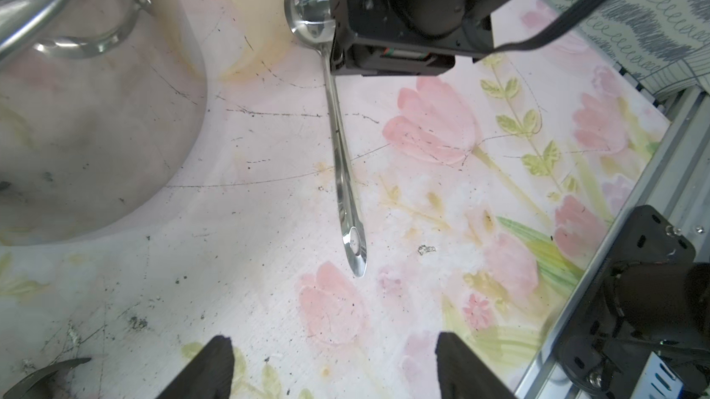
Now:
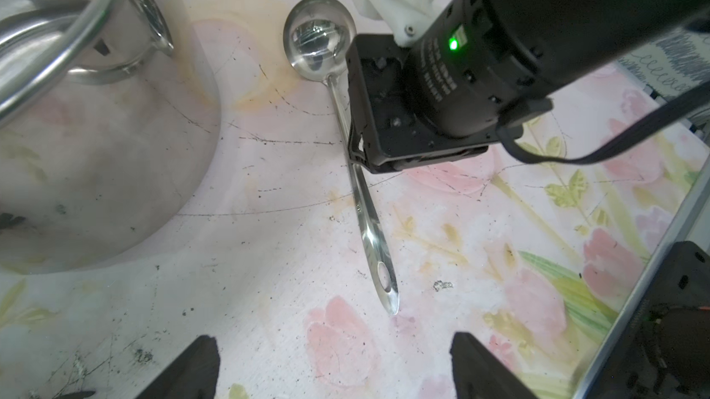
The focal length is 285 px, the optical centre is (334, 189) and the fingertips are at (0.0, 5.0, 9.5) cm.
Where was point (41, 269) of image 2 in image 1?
[28, 239]
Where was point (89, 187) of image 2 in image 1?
[76, 154]
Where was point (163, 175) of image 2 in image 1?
[151, 145]
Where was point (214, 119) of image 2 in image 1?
[200, 91]
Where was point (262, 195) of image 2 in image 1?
[251, 166]
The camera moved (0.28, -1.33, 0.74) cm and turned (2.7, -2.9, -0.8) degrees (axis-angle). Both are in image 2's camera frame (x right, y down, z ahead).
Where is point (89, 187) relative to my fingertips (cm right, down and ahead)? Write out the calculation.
In image 1: (76, 154)
Lens distortion: small
With the camera's turn undone = (76, 154) rotated by (-2.7, 2.9, 0.8) degrees = (103, 165)
Disparity in y = 165 − 187 = -22 px
Pixels from centre = 165 − 189 = -24 px
Depth = (focal length × move down − pixels from centre × move ahead) / disparity = (285 × (-1.33) − (-24) × 0.74) / (-22) = (-379.05 − (-17.76)) / (-22) = -361.29 / (-22) = 16.4 cm
Right of the camera = (x − centre x) × depth / focal length = (89 − 334) × 16.4 / 285 = -14.1 cm
Down from the camera = (y − centre y) × depth / focal length = (187 − 189) × 16.4 / 285 = -0.1 cm
Offset = (right, down, depth) − fingertips = (-14.1, -0.1, 16.4) − (0.0, 5.0, 9.5) = (-14.1, -5.1, 6.9) cm
Would closing now pinch that exact spot? no
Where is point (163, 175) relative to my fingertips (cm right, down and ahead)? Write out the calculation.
In image 1: (151, 145)
Lens distortion: small, but non-square pixels can throw off triangulation
Depth by eye ≈ 20.3 cm
Right of the camera = (x − centre x) × depth / focal length = (163 − 334) × 20.3 / 285 = -12.2 cm
Down from the camera = (y − centre y) × depth / focal length = (175 − 189) × 20.3 / 285 = -1.0 cm
Offset = (right, down, depth) − fingertips = (-12.2, -1.0, 20.3) − (0.0, 5.0, 9.5) = (-12.2, -6.0, 10.8) cm
Would closing now pinch that exact spot? no
